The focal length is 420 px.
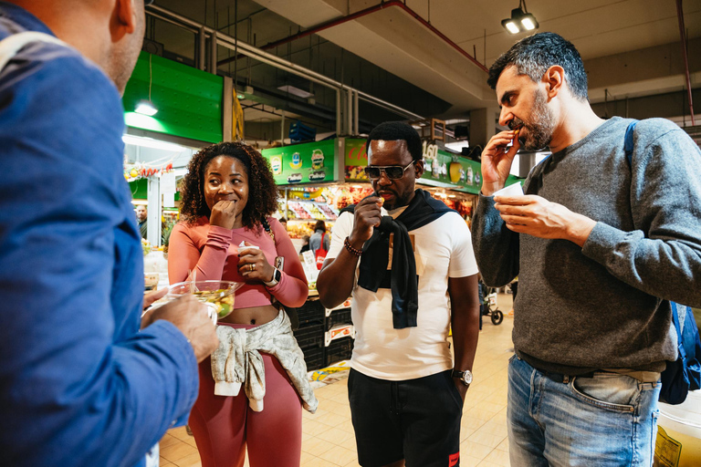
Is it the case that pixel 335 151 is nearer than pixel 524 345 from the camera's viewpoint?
No

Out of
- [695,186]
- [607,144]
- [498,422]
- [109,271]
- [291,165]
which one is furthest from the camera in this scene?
[291,165]

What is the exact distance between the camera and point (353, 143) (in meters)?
8.32

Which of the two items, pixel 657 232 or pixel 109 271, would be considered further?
pixel 657 232

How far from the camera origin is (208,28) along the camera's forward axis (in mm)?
5676

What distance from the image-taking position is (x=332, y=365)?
5.20 meters

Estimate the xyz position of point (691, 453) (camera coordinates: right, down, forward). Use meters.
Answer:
(1.68, 1.08, 2.04)

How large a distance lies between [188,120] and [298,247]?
440 cm

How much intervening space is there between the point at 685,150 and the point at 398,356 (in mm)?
1202

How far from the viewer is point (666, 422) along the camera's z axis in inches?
84.5

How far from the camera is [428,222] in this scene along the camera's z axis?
190cm

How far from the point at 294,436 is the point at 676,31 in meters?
10.4

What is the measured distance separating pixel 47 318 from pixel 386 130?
5.59 ft

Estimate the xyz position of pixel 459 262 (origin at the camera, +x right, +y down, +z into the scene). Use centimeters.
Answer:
(49, 13, 187)

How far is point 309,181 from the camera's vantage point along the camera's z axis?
8797 millimetres

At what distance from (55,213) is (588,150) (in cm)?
145

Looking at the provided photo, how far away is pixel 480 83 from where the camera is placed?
34.9 ft

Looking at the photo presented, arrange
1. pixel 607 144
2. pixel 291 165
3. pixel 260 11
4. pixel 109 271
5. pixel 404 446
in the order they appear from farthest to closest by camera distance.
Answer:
pixel 291 165 > pixel 260 11 > pixel 404 446 > pixel 607 144 > pixel 109 271

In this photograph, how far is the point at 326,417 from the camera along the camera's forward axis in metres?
3.91

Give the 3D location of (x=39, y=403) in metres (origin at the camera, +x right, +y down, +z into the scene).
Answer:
(-0.37, 0.20, 0.49)

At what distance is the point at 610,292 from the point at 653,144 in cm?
45

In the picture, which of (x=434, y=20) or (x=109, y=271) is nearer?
(x=109, y=271)

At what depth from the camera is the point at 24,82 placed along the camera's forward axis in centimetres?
51
